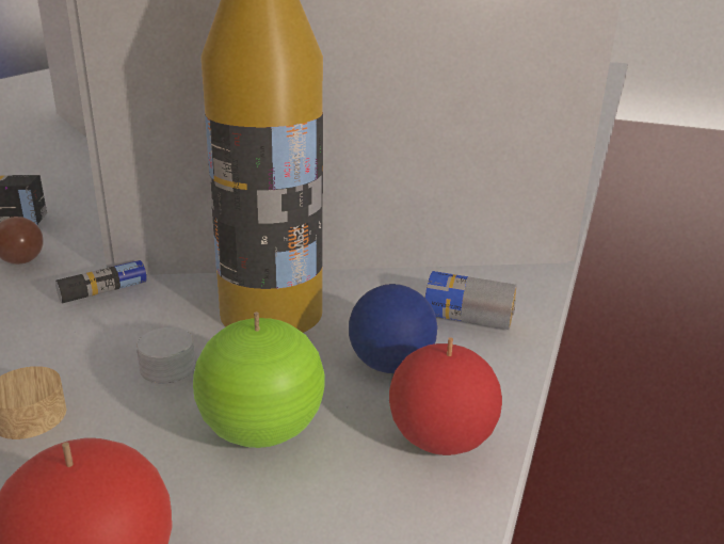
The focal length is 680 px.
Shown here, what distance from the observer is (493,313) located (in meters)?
0.477

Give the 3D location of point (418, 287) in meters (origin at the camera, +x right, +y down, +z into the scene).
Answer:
(0.045, 0.012, 0.547)

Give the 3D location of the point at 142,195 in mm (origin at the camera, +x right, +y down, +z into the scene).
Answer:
(-171, -59, 524)

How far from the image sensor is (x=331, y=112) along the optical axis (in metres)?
0.512

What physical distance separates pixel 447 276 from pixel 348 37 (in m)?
0.187

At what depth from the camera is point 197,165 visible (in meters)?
0.518

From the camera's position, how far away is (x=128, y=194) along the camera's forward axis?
0.522m

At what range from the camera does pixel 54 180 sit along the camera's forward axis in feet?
2.467

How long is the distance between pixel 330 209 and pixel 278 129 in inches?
5.76

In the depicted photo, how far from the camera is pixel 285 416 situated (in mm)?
346

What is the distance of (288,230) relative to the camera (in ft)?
1.442

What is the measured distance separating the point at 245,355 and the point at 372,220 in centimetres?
23.8

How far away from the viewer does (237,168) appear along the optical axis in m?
0.418

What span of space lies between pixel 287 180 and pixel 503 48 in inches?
8.04

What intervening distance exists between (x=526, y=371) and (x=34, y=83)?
111.9 cm

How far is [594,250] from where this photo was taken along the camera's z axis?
268.4 cm

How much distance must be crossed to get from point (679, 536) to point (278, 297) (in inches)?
51.49

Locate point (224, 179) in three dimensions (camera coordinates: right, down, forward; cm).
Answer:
(-8.7, -5.8, 42.7)
